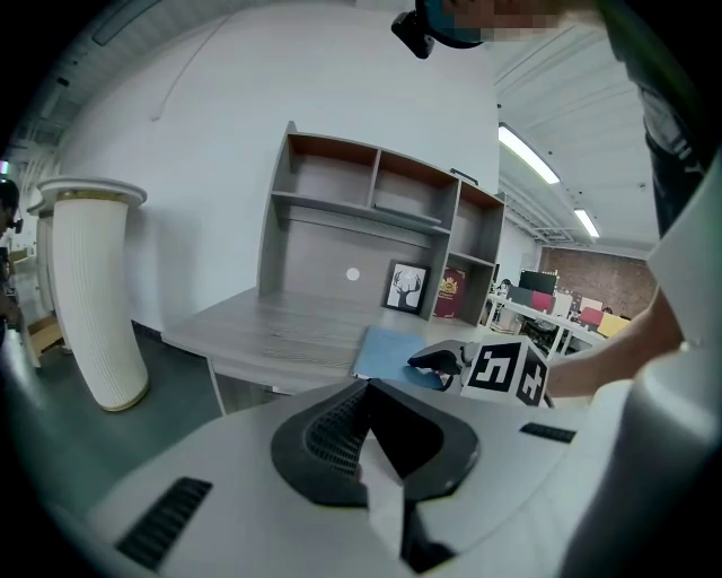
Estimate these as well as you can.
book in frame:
yes
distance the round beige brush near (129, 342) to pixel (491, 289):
not in the image
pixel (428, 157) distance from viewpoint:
59.4 centimetres
